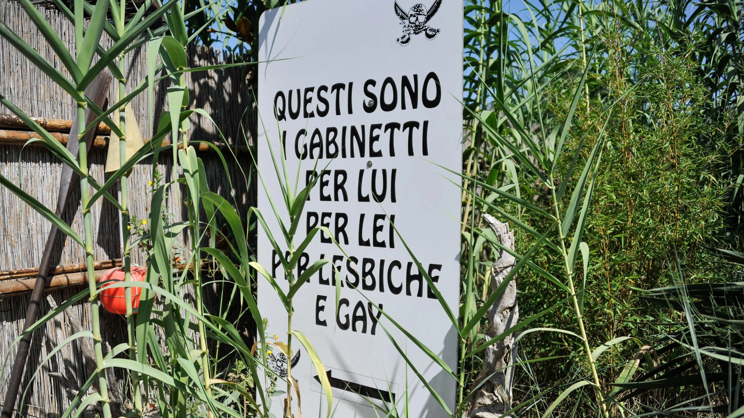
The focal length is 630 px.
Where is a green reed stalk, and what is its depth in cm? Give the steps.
Pixel: (126, 227)
Edge pixels: (123, 1), (137, 415)
Size in the image = sqrt((137 - 123)^2 + (415 - 1)^2) = 414 px
Physical size ≈ 155.0 cm
Depth = focal length * physical size / size in the image = 630 * 155.0 / 414 = 235.9 cm
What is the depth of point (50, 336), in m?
3.514
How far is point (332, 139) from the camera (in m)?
3.458
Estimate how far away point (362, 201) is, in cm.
333.2
